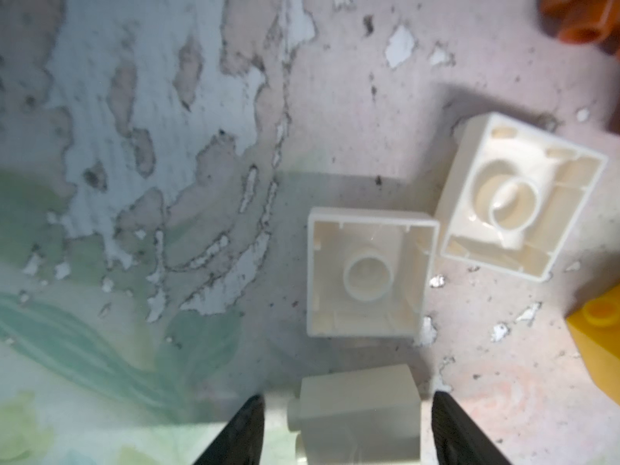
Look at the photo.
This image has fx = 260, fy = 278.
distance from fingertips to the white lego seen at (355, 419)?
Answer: 15 mm
